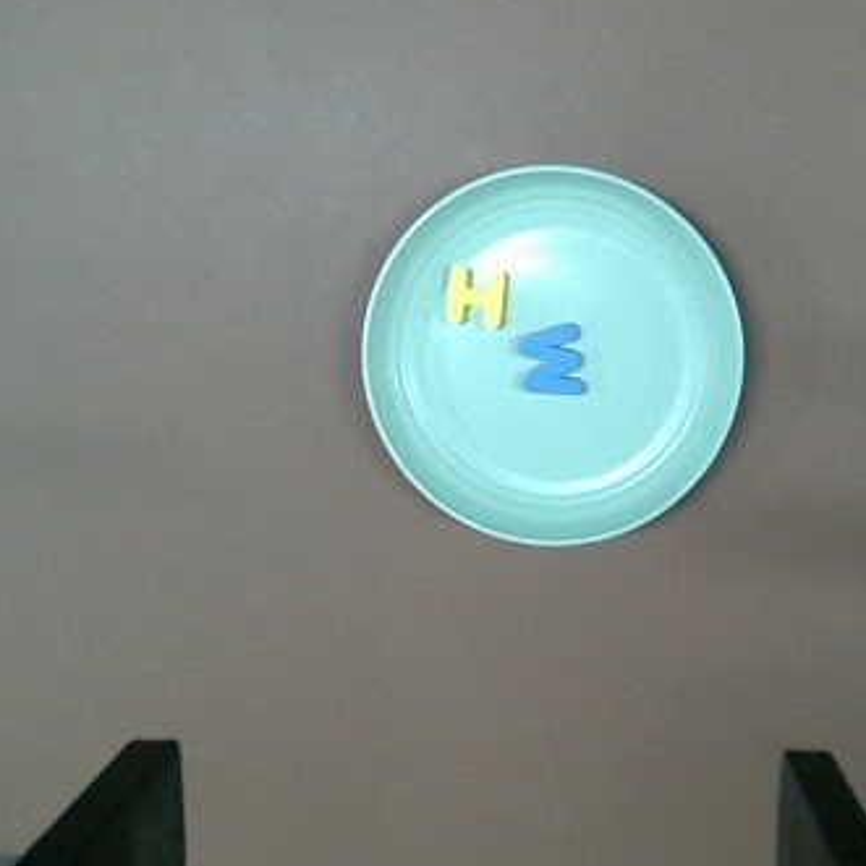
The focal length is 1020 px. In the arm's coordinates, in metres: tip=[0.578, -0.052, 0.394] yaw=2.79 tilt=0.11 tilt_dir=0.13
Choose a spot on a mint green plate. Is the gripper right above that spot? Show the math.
Mint green plate: at (553, 419)
Spot straight below the gripper: (596, 431)
Offset right in the picture ≈ -0.025 m
Offset up in the picture ≈ 0.006 m
Picture right, in the arm's axes = (cos(yaw), sin(yaw)) = (cos(2.79), sin(2.79)) = (-0.939, 0.344)
Picture up, in the arm's axes = (-sin(yaw), cos(yaw)) = (-0.344, -0.939)
Move = offset right · picture right + offset up · picture up = -0.025 · (-0.939, 0.344) + 0.006 · (-0.344, -0.939) = (0.021, -0.014) m
Goal = tip + move = (0.578, -0.052) + (0.021, -0.014) = (0.599, -0.066) m
Length of the move = √(0.021² + (-0.014)²) = 0.025 m
Lined up (within 0.02 m)? 0.025 ≥ 0.02, so no
